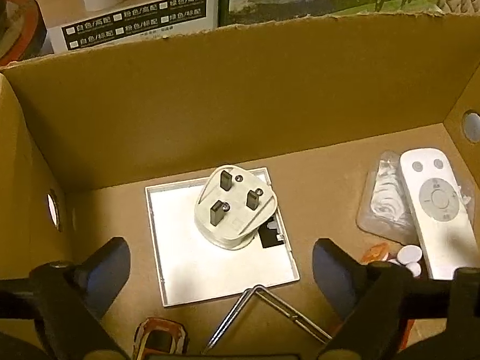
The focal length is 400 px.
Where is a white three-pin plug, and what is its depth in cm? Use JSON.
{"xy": [235, 208], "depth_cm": 25.4}
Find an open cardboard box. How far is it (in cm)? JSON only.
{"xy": [232, 86], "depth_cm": 22.7}
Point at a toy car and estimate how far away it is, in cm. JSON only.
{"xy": [160, 337], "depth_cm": 20.9}
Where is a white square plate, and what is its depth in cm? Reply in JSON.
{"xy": [189, 264], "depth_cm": 25.1}
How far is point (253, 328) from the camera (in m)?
0.229
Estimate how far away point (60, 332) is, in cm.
6.8
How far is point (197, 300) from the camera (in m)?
0.237
